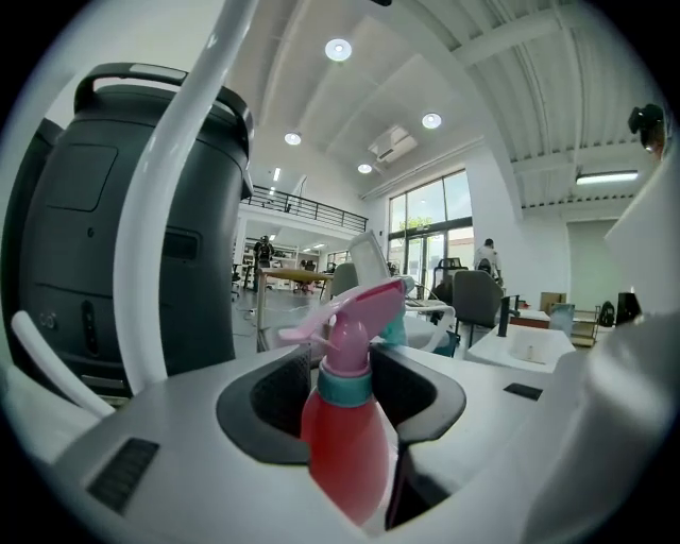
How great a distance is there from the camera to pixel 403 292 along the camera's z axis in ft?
0.312

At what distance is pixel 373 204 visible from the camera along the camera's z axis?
6606 millimetres

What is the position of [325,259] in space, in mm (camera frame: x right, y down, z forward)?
(-619, -427, 6551)

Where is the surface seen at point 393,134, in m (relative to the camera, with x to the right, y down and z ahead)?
(1.596, -4.106, 3.871)

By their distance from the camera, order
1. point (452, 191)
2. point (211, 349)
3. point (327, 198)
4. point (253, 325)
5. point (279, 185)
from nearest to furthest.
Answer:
1. point (211, 349)
2. point (253, 325)
3. point (452, 191)
4. point (279, 185)
5. point (327, 198)

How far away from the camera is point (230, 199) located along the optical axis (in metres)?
0.295

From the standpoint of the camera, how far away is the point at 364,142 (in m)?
4.547

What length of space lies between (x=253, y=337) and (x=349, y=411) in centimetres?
175.0

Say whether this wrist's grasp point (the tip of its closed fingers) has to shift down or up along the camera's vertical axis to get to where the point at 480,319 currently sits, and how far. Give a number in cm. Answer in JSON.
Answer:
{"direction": "down", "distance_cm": 32.5}

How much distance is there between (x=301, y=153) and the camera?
16.121 ft

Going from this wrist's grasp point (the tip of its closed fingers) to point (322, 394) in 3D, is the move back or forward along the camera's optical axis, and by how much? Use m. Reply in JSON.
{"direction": "back", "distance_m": 0.032}

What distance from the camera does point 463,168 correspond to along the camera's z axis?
12.056 ft

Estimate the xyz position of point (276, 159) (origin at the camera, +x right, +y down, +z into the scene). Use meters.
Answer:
(-2.207, -3.816, 4.705)

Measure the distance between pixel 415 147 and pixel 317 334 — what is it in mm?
6315

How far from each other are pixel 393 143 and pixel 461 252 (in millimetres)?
3759

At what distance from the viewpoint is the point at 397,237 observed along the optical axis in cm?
573.3

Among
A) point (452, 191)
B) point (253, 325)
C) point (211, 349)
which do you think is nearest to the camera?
point (211, 349)

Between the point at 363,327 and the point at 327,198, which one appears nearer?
the point at 363,327

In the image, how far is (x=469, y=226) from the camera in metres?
3.723

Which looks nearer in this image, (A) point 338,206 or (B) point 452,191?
(B) point 452,191

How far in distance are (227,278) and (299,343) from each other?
33.2 centimetres

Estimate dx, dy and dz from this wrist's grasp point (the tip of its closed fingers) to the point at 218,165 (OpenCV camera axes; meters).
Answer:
(-0.258, -0.268, 0.137)

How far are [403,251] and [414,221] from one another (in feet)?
3.708

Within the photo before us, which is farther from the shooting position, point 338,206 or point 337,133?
point 338,206

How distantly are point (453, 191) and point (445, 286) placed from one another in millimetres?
3939

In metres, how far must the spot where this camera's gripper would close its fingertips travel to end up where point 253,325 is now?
2.057

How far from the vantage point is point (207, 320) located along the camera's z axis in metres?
0.251
